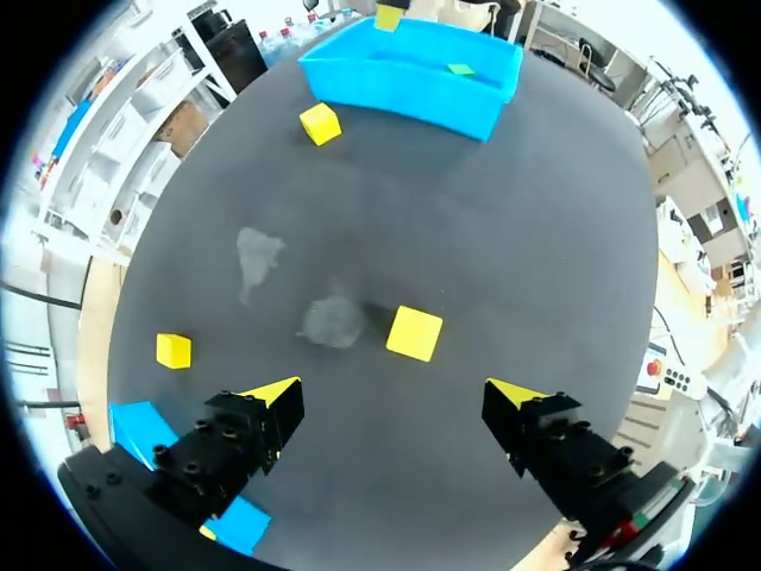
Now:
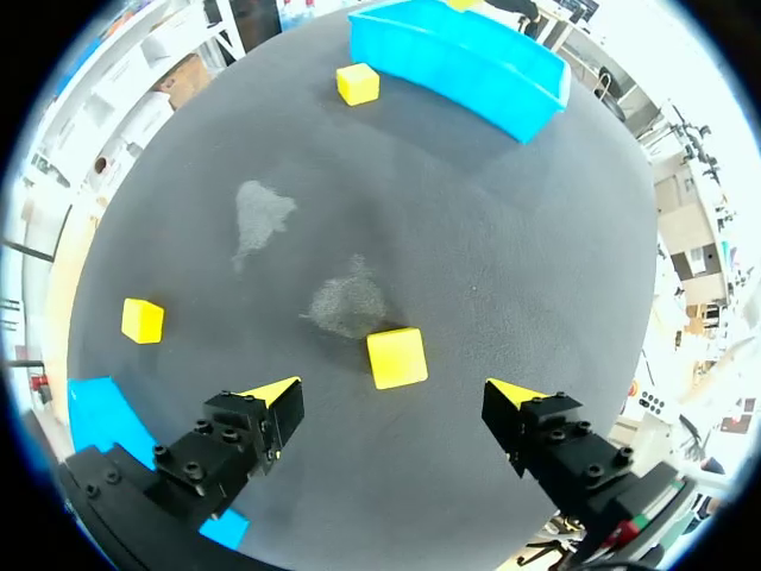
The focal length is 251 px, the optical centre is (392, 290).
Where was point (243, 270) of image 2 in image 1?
[249, 303]
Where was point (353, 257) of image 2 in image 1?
[335, 279]
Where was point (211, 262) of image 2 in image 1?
[222, 299]
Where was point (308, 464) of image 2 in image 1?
[318, 463]
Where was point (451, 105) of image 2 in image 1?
[411, 122]
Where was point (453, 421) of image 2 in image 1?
[444, 417]
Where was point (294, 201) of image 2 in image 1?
[281, 240]
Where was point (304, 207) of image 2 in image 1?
[291, 244]
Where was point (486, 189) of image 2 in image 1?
[451, 196]
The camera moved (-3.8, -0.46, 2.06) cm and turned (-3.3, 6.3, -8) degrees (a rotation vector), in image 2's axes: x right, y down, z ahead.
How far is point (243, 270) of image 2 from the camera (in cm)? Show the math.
Same point in image 1: (249, 303)
Lens distortion: too large to triangulate
Depth: about 16.0 cm
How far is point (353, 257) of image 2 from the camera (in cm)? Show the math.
Same point in image 1: (335, 279)
Lens distortion: small
Without the rotation = (335, 279) rotated by (3.3, -6.3, 8) degrees = (308, 254)
Parallax in x = 308 - 353 = -45 px
Pixels from centre = 308 - 392 = -84 px
Depth = (focal length * move right - pixels from centre * move ahead) / parallax = (251 * (-3.8) - (-84) * 2.06) / (-45) = (-953.8 - (-173.04)) / (-45) = -780.76 / (-45) = 17.4 cm
